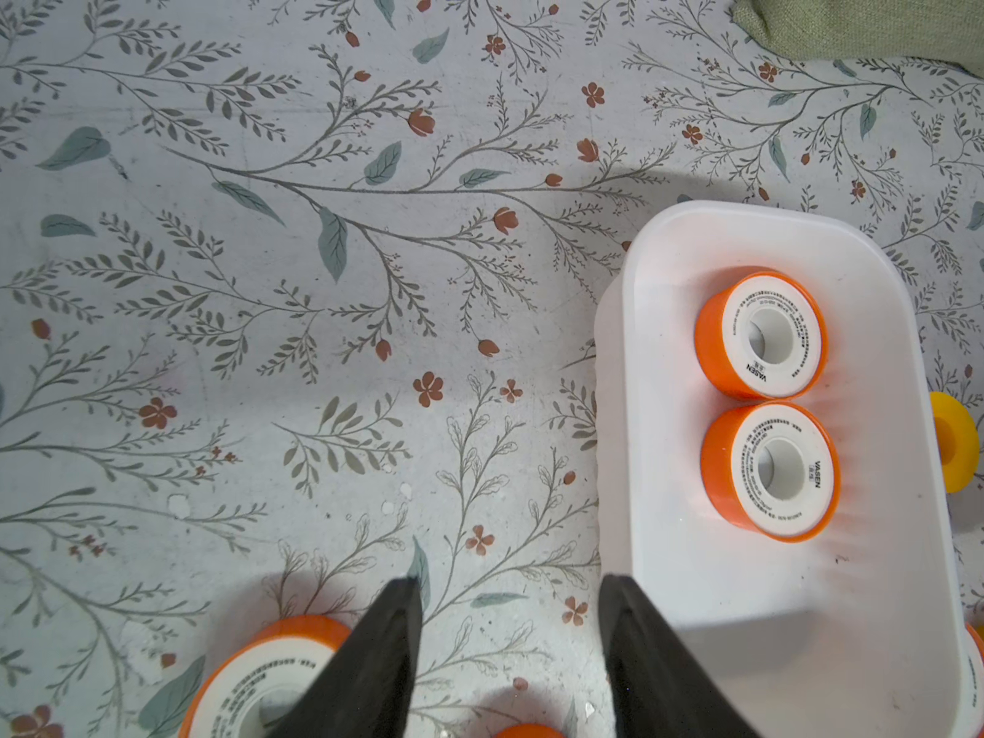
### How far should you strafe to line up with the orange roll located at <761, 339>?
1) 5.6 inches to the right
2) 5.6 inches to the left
1

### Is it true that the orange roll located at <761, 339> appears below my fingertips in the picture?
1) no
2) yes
1

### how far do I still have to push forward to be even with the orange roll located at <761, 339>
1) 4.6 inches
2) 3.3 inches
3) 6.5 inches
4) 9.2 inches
3

